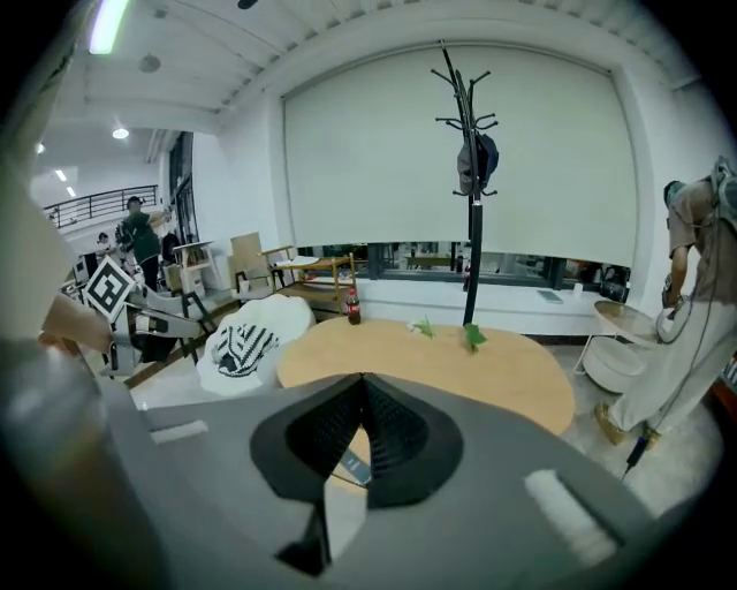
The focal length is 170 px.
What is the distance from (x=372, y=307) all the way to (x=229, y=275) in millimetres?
2267

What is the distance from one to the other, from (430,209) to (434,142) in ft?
1.721

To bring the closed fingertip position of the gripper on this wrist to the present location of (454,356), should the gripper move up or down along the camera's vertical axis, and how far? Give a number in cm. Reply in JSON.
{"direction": "down", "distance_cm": 18.5}

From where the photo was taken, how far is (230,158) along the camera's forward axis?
158.9cm

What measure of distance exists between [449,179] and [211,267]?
3066 mm

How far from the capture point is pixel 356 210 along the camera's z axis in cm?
145.1

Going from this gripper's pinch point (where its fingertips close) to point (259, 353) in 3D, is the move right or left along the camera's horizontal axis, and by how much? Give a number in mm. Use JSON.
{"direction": "left", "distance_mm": 603}

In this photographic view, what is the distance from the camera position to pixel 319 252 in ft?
7.302

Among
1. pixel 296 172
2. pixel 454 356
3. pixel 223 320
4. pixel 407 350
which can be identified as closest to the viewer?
pixel 454 356

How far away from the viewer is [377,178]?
4.248 ft

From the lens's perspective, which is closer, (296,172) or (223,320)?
(223,320)

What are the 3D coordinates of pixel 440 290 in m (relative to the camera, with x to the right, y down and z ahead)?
(0.592, 0.044, 1.319)

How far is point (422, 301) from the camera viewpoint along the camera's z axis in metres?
1.282

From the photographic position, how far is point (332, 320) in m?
0.843

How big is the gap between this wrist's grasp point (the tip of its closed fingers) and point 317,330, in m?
0.709

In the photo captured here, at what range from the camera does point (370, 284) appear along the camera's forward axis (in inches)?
62.38

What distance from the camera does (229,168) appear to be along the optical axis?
5.403 feet

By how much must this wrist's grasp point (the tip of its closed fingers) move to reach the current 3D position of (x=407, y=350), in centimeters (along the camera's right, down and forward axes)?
(15.3, 17.8, 47.8)

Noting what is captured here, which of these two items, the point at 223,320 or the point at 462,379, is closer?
the point at 462,379

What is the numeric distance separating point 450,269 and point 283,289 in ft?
6.434

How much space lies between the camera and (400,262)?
253.8 centimetres

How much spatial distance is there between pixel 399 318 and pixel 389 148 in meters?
1.388

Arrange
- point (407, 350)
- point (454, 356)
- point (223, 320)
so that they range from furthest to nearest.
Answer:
point (223, 320)
point (407, 350)
point (454, 356)

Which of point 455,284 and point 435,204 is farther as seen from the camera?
point 455,284

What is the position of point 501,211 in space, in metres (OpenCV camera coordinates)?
(0.980, -0.534, 1.017)

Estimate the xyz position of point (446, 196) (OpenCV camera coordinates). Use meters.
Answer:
(0.599, -0.662, 1.149)

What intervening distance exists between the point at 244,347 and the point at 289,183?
163.8 cm
